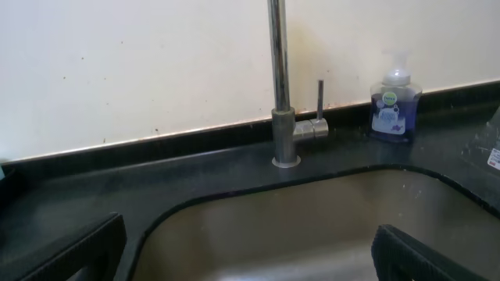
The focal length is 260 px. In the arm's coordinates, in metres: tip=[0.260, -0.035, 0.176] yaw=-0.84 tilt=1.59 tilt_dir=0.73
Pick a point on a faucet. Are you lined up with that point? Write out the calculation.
Faucet: pixel (292, 132)
Going straight down, the gripper lands: below the picture
Offset right in the picture: about 0.048 m
Offset up in the picture: about 0.311 m
Picture right, in the arm's axes = (cos(yaw), sin(yaw)) = (cos(-0.84), sin(-0.84)) = (0.667, -0.745)
Picture up, in the arm's axes = (-sin(yaw), cos(yaw)) = (0.745, 0.667)
Move = offset right * picture right + offset up * picture up = 0.048 * (0.667, -0.745) + 0.311 * (0.745, 0.667) = (0.264, 0.172) m
New position = tip + move = (0.260, -0.035) + (0.264, 0.172) = (0.524, 0.137) m
Distance to move = sqrt(0.264^2 + 0.172^2) = 0.315 m
Lined up (within 0.02 m)? 0.315 >= 0.02, so no
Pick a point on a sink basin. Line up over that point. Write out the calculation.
Sink basin: pixel (291, 233)
Going straight down, the gripper lands: below the picture
Offset right in the picture: about 0.023 m
Offset up in the picture: about 0.252 m
Picture right, in the arm's axes = (cos(yaw), sin(yaw)) = (cos(-0.84), sin(-0.84)) = (0.667, -0.745)
Picture up, in the arm's axes = (-sin(yaw), cos(yaw)) = (0.745, 0.667)
Move = offset right * picture right + offset up * picture up = 0.023 * (0.667, -0.745) + 0.252 * (0.745, 0.667) = (0.203, 0.151) m
New position = tip + move = (0.260, -0.035) + (0.203, 0.151) = (0.463, 0.116) m
Distance to move = sqrt(0.203^2 + 0.151^2) = 0.253 m
Lined up to begin with (within 0.02 m)? 0.253 >= 0.02, so no
